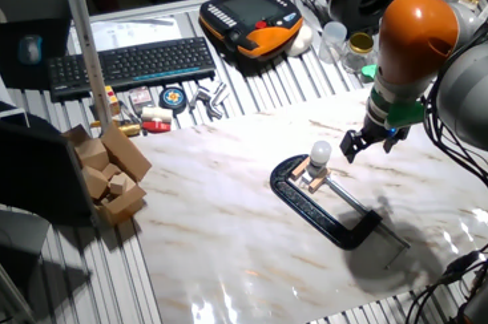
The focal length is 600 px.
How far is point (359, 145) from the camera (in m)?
1.27
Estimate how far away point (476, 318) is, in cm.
92.4
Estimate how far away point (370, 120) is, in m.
1.20
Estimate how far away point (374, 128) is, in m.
1.20
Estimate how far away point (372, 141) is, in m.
1.25
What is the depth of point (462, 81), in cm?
86.0
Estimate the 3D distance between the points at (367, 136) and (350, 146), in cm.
4.1
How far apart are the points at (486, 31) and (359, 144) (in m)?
0.37
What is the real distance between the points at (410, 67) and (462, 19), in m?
0.12
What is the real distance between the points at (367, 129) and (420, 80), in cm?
20.8
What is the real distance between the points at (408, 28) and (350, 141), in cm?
32.5
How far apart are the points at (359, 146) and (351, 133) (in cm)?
4.7
